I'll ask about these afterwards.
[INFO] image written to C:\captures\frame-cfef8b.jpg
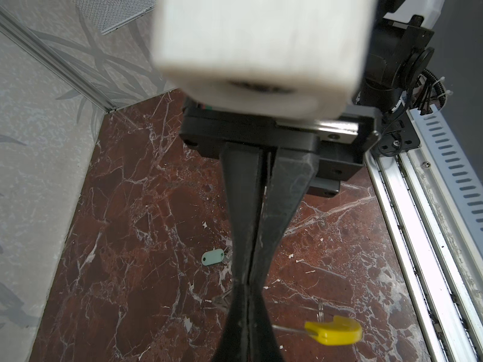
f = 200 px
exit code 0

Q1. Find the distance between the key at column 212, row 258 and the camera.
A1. 375 millimeters

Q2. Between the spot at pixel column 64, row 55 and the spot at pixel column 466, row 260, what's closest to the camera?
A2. the spot at pixel column 466, row 260

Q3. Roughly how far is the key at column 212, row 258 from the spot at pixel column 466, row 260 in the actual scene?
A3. 369 millimeters

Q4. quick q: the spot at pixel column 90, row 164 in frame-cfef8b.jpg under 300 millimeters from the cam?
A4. no

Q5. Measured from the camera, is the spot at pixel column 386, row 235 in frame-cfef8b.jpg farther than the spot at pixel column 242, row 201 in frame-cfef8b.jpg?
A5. yes

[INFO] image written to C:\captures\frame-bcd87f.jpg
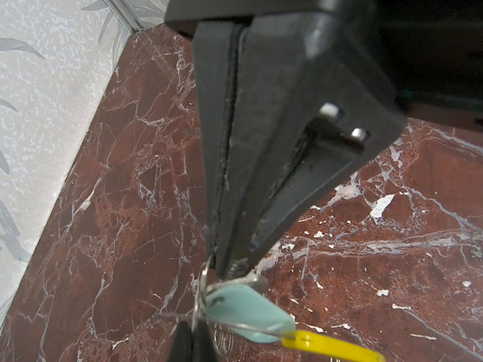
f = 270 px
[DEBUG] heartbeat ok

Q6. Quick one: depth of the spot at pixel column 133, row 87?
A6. 554 millimeters

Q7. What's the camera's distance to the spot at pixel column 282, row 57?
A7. 63 millimeters

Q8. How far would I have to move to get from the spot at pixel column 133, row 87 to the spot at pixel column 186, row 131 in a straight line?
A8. 221 millimeters

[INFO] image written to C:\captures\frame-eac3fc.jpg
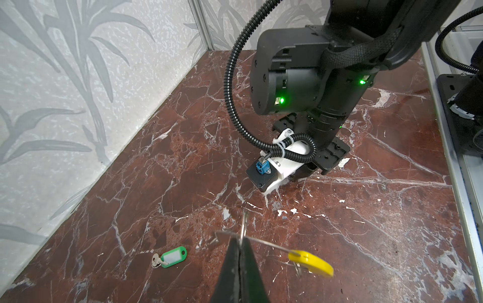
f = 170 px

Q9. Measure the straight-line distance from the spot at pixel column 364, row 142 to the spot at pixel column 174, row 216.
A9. 409 millimeters

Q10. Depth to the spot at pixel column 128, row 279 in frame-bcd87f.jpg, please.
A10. 354 millimeters

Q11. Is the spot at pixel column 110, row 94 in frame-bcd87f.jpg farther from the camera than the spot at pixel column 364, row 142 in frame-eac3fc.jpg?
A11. yes

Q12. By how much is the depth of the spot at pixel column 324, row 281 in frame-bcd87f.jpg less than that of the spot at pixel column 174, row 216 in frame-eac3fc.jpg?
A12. 70 millimeters

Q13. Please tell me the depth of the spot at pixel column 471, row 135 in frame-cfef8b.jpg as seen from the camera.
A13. 301 millimeters

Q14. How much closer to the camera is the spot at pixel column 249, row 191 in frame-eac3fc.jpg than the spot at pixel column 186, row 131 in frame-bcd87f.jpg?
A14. 95 millimeters

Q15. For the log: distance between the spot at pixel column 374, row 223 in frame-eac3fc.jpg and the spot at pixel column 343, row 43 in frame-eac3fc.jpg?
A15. 253 millimeters

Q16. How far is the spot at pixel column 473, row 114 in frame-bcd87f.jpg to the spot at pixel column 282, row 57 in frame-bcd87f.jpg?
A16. 56 millimeters

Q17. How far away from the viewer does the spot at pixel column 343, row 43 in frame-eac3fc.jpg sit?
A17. 146 millimeters

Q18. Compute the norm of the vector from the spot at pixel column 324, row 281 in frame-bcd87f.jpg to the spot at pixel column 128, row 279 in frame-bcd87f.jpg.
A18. 252 millimeters

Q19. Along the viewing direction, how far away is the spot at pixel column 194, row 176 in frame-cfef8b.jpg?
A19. 468 millimeters

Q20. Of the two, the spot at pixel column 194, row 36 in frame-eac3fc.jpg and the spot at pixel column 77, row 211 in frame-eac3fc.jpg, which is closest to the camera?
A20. the spot at pixel column 77, row 211 in frame-eac3fc.jpg

